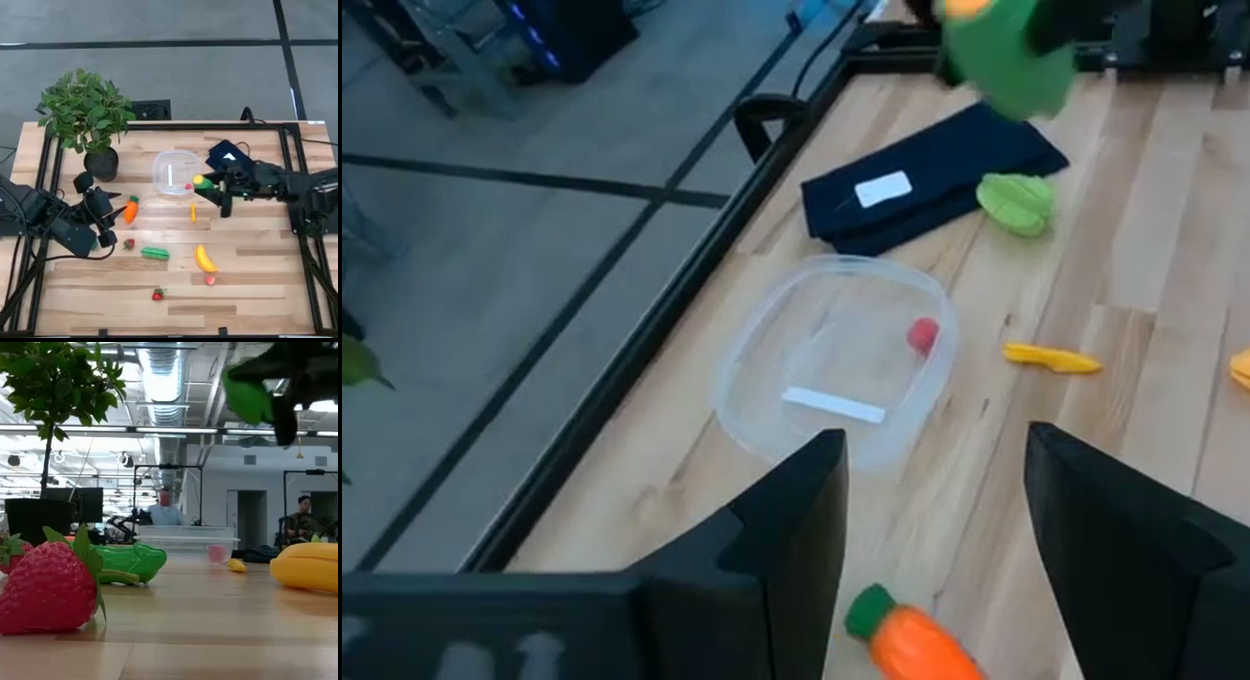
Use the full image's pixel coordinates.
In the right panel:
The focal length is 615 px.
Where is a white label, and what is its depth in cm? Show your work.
Pixel: (879, 189)
Endpoints: (857, 198), (908, 182)
Span in the image = sqrt((908 - 857)^2 + (198 - 182)^2) = 53 px
Actual span ≈ 5.1 cm
Depth = focal length * actual span / span in the image = 615 * 5.1 / 53 = 59.2 cm
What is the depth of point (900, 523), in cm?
40.6
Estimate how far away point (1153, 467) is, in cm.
37.8
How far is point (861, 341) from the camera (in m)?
0.500
